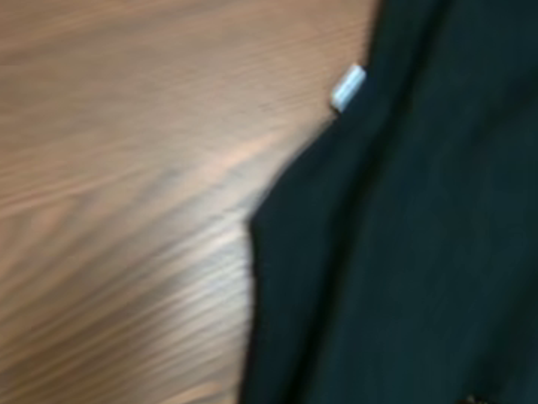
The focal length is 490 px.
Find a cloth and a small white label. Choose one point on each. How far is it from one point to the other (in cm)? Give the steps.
Cloth: pixel (476, 225), depth ≈ 28.4 cm
Small white label: pixel (346, 88), depth ≈ 28.3 cm
Offset across the image ≈ 11.1 cm
Depth offset = 28.4 − 28.3 = 0.1 cm
Straight-line distance = √(offset across the image² + depth offset²) = √(11.1² + 0.1²) = 11.1 cm
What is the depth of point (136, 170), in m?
0.269
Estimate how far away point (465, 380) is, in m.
0.274
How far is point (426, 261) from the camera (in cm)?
27.9
